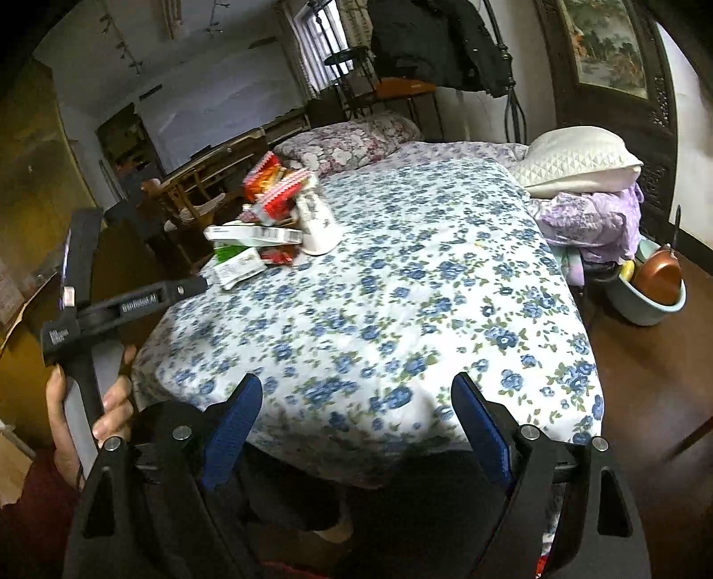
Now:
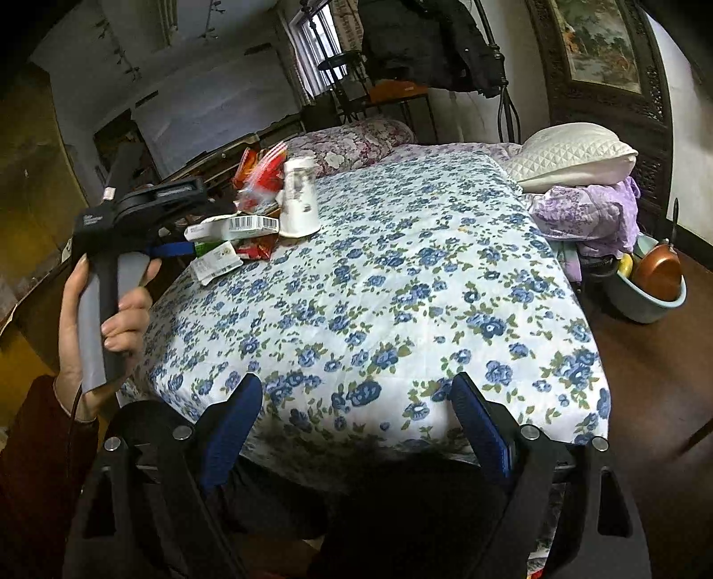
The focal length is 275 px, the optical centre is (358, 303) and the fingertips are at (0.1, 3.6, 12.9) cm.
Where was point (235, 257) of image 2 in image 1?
[258, 262]
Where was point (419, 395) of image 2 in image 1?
[445, 398]
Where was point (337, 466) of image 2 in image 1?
[365, 460]
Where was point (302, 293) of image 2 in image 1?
[331, 301]
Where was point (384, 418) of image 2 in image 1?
[416, 419]
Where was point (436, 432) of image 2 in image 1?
[459, 430]
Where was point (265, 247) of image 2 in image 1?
[287, 253]
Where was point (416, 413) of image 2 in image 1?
[444, 414]
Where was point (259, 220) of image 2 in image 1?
[284, 233]
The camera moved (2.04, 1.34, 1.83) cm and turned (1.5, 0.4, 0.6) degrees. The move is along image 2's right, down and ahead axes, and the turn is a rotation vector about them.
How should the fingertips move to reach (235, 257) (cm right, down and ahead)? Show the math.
In image 1: (258, 262)
Lens distortion: too large to triangulate
Estimated depth ≈ 27.5 cm
Right of the camera ≈ -13.4 cm
Down from the camera ≈ -5.0 cm
Offset = (right, down, depth) - fingertips = (-13.4, -5.0, 27.5) - (0.1, 3.6, 12.9) = (-13.5, -8.6, 14.6) cm
Would the fingertips close on that exact spot? no
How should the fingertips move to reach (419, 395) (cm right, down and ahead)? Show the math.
In image 1: (445, 398)
Lens distortion: too large to triangulate
Estimated depth ≈ 12.7 cm
Right of the camera ≈ 3.0 cm
Down from the camera ≈ 4.5 cm
Offset = (right, down, depth) - fingertips = (3.0, 4.5, 12.7) - (0.1, 3.6, 12.9) = (2.9, 0.9, -0.2) cm
Would the fingertips close on that exact spot? maybe
